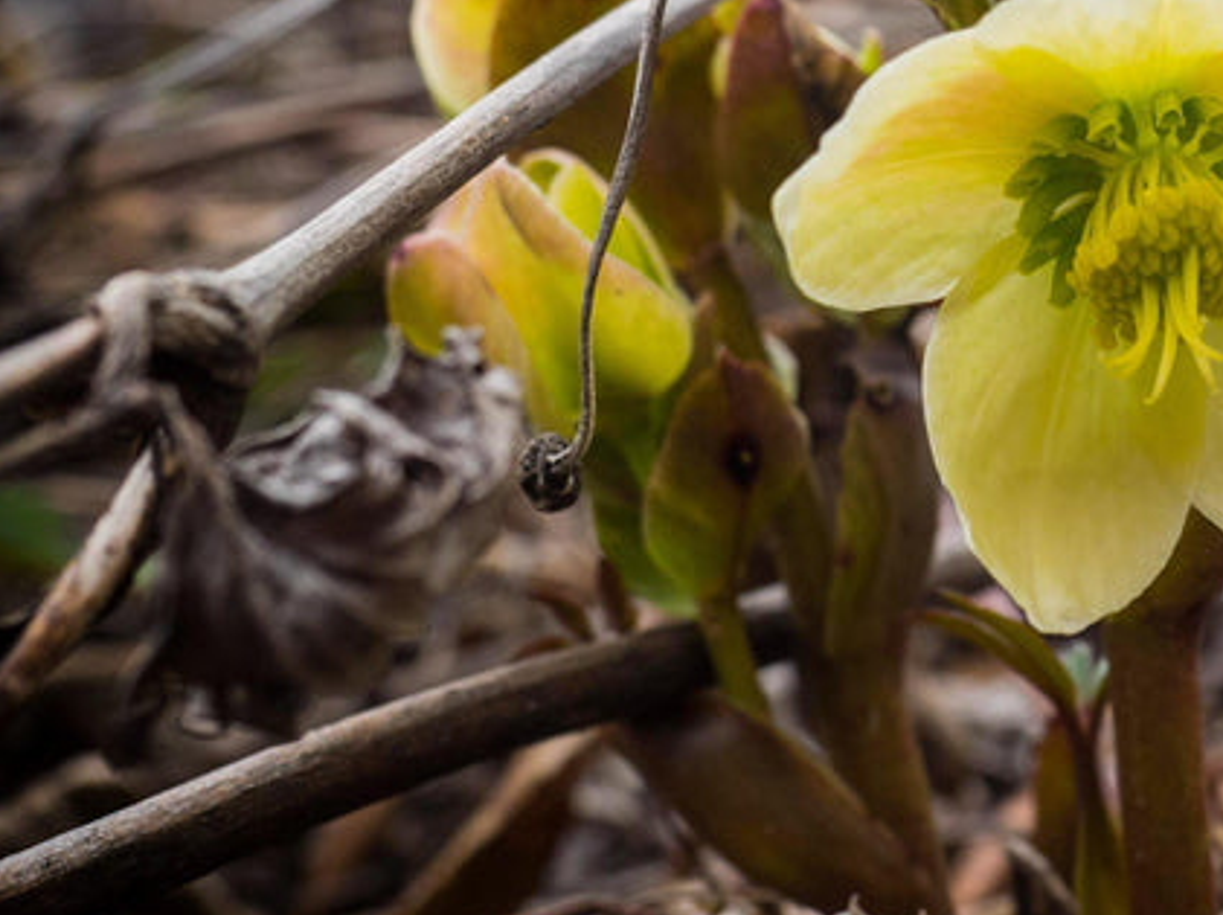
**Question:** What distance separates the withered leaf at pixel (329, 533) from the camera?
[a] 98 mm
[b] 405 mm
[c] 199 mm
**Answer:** [c] 199 mm

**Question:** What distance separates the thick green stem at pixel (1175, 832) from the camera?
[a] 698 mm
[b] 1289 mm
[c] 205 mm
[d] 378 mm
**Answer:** [c] 205 mm

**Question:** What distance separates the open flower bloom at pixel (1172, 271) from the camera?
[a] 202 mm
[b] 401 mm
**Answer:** [a] 202 mm

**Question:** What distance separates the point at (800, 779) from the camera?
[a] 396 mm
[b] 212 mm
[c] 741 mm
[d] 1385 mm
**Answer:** [b] 212 mm

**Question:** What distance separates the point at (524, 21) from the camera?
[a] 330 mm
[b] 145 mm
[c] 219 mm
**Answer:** [c] 219 mm

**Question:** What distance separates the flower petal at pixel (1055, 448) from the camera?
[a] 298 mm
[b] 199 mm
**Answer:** [b] 199 mm

